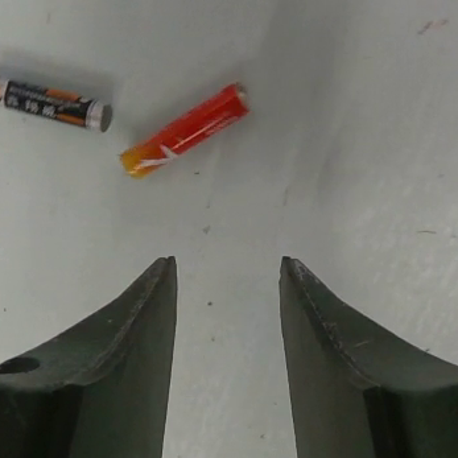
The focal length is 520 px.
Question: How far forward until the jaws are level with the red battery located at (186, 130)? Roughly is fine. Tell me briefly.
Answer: Roughly 4 centimeters ahead of the tips.

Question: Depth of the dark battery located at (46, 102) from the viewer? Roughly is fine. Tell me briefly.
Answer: Estimated at 16 centimeters.

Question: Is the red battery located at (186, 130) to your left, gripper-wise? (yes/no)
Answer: Yes

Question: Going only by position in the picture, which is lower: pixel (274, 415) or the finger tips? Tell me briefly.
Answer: In the picture, pixel (274, 415) appears lower than the finger tips.

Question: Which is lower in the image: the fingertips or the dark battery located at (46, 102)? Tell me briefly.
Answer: In the image, the fingertips appear lower than the dark battery located at (46, 102).

